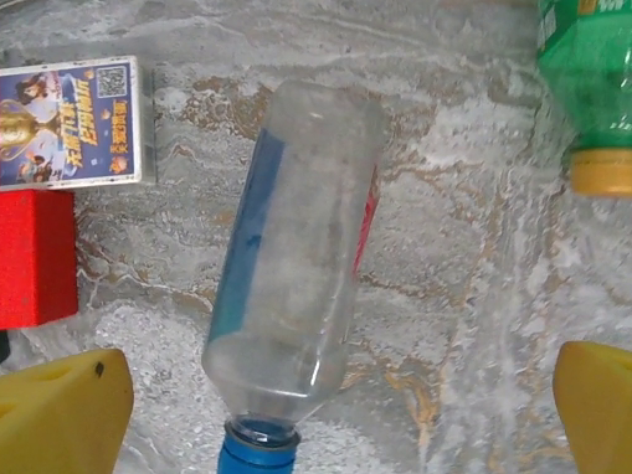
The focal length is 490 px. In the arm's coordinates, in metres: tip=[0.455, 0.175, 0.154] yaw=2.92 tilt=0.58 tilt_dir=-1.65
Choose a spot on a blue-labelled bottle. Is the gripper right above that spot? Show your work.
Blue-labelled bottle: at (275, 360)
Going straight down, the gripper lands at: (369, 301)
Error right in the image ≈ -0.033 m
Error up in the image ≈ -0.016 m
Image right, in the arm's axes = (cos(yaw), sin(yaw)) = (cos(2.92), sin(2.92)) = (-0.976, 0.220)
Image up, in the arm's axes = (-sin(yaw), cos(yaw)) = (-0.220, -0.976)
Move = error right × image right + error up × image up = -0.033 × (-0.976, 0.220) + (-0.016) × (-0.220, -0.976) = (0.036, 0.008) m
New position = tip + move = (0.455, 0.175) + (0.036, 0.008) = (0.491, 0.183) m
Length of the move = √(0.036² + 0.008²) = 0.037 m
Lined up (within 0.02 m)? 0.037 ≥ 0.02, so no
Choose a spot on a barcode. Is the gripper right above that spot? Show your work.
Barcode: at (111, 80)
Going straight down, the gripper lands at: (369, 301)
Error right in the image ≈ -0.116 m
Error up in the image ≈ 0.104 m
Image right, in the arm's axes = (cos(yaw), sin(yaw)) = (cos(2.92), sin(2.92)) = (-0.976, 0.220)
Image up, in the arm's axes = (-sin(yaw), cos(yaw)) = (-0.220, -0.976)
Move = error right × image right + error up × image up = -0.116 × (-0.976, 0.220) + 0.104 × (-0.220, -0.976) = (0.090, -0.127) m
New position = tip + move = (0.455, 0.175) + (0.090, -0.127) = (0.545, 0.048) m
Length of the move = √(0.090² + (-0.127)²) = 0.156 m
Lined up (within 0.02 m)? 0.156 ≥ 0.02, so no
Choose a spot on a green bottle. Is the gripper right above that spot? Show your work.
Green bottle: at (625, 40)
Going straight down, the gripper lands at: (369, 301)
Error right in the image ≈ 0.096 m
Error up in the image ≈ 0.096 m
Image right, in the arm's axes = (cos(yaw), sin(yaw)) = (cos(2.92), sin(2.92)) = (-0.976, 0.220)
Image up, in the arm's axes = (-sin(yaw), cos(yaw)) = (-0.220, -0.976)
Move = error right × image right + error up × image up = 0.096 × (-0.976, 0.220) + 0.096 × (-0.220, -0.976) = (-0.115, -0.073) m
New position = tip + move = (0.455, 0.175) + (-0.115, -0.073) = (0.340, 0.102) m
Length of the move = √((-0.115)² + (-0.073)²) = 0.136 m
Lined up (within 0.02 m)? 0.136 ≥ 0.02, so no
